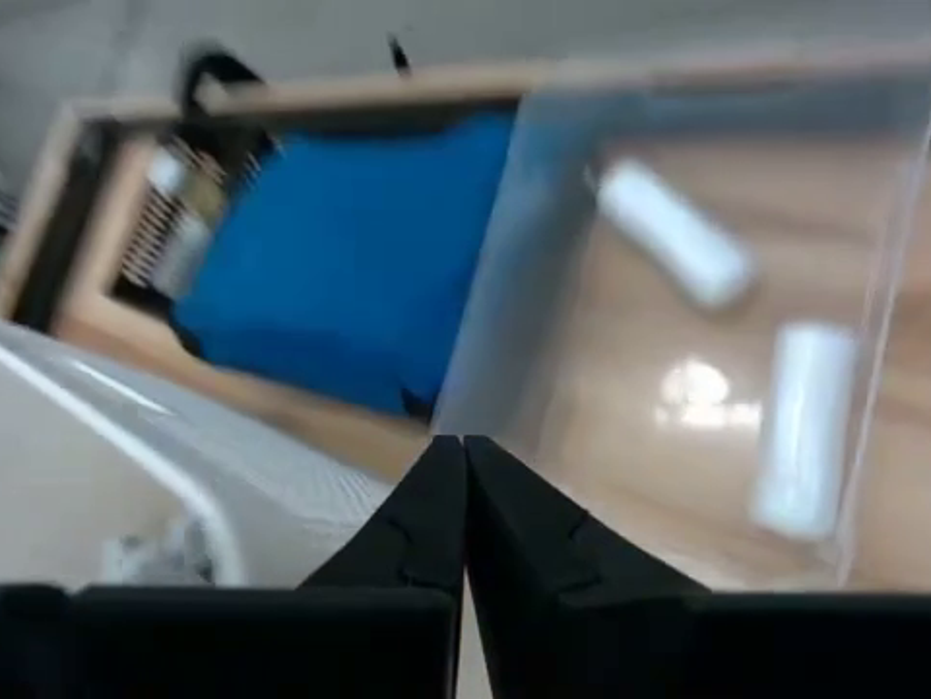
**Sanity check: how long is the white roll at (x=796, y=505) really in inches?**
Approximately 3.2 inches

